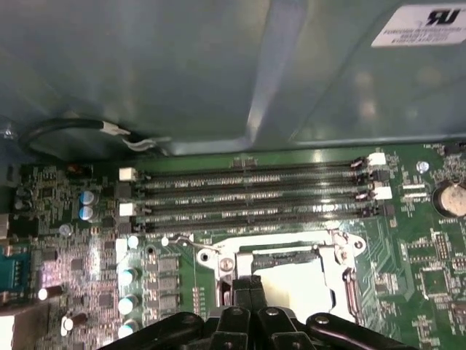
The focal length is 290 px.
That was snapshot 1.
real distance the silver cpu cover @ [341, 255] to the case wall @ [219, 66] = 0.130 meters.
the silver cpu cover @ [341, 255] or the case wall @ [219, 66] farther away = The silver cpu cover.
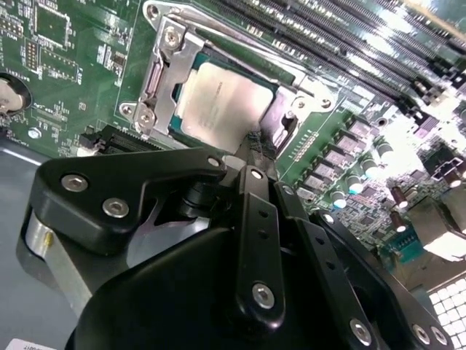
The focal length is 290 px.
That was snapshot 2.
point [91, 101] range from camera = 0.165 meters.
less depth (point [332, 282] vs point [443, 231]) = Point [332, 282].
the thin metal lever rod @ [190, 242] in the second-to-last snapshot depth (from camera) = 0.173 meters.
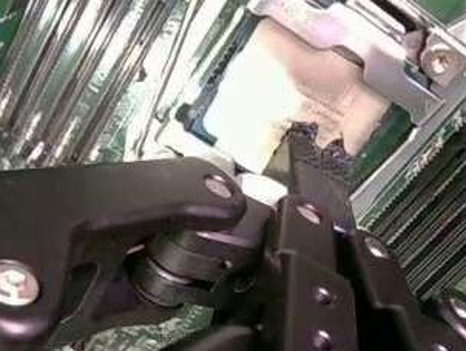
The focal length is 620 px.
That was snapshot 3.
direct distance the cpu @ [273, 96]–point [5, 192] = 0.099 meters.
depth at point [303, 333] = 0.081 meters.
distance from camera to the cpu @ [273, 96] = 0.171 meters.
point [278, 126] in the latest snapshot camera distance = 0.175 meters.
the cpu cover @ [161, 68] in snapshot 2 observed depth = 0.141 meters.
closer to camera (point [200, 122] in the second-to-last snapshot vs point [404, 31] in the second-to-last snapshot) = Point [404, 31] in the second-to-last snapshot.
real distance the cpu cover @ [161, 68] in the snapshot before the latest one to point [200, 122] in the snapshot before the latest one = 0.033 meters.
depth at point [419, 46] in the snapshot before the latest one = 0.125 meters.
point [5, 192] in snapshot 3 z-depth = 0.086 meters.
